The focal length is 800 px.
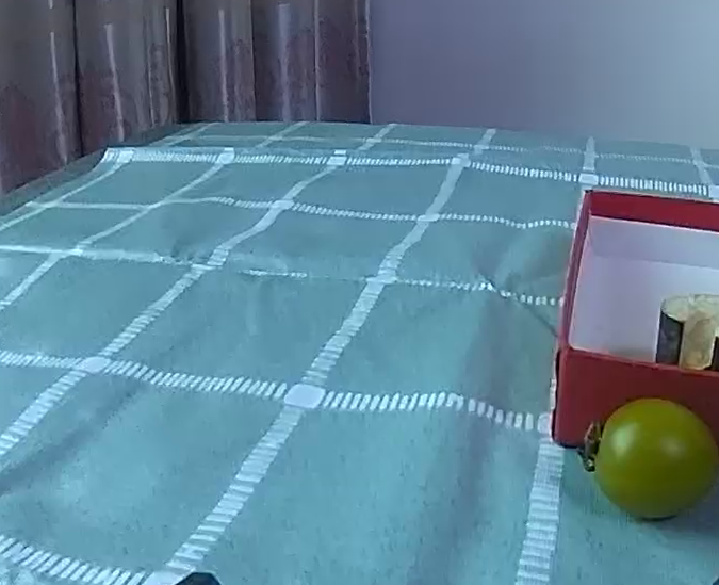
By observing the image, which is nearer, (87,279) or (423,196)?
(87,279)

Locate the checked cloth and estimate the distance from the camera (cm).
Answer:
(278, 397), 27.9 cm

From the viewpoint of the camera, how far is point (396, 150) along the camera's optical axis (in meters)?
0.630

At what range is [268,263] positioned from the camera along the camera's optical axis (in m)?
0.404

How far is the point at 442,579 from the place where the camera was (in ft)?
0.623

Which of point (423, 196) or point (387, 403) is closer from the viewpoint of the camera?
point (387, 403)

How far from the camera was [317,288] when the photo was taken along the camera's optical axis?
368 mm

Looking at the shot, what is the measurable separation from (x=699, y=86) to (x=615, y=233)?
2.870ft

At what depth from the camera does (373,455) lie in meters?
0.243

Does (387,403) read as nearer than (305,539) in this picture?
No

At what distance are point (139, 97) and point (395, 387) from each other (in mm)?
768

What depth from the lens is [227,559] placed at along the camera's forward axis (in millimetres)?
199

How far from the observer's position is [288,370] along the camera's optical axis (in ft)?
0.973

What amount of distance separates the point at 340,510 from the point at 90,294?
0.209 m

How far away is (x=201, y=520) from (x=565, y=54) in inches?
45.67

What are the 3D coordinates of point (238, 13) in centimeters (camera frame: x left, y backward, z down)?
(17.7, -106.0, -39.2)

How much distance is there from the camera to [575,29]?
1.194 m

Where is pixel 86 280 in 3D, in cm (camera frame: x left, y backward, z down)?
(13.9, -38.8, -0.9)
